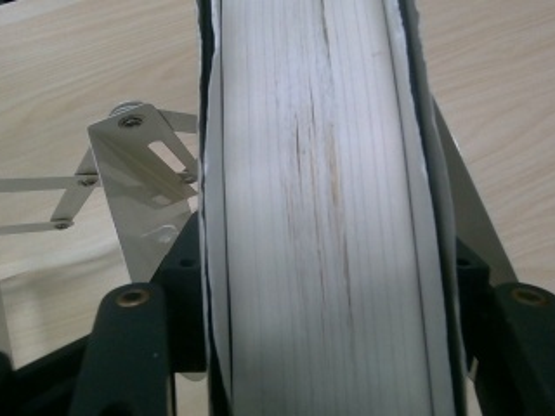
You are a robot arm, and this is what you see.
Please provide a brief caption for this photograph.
Thick book between dark gripper fingers
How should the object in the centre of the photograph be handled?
Grip both covers firmly, without crushing
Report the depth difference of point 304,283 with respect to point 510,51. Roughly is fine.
-243 mm.
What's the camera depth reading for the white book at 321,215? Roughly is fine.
66 mm.
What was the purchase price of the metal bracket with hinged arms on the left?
The price of the bracket cannot be determined from the photograph.
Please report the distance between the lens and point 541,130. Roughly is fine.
293 mm.
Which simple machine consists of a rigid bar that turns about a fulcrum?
A lever
